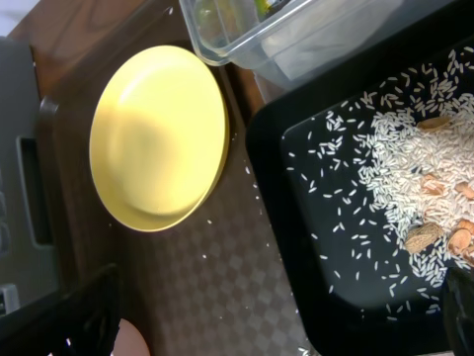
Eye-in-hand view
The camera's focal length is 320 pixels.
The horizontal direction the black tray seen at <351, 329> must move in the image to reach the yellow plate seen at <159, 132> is left.
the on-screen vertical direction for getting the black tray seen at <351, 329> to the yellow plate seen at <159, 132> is up
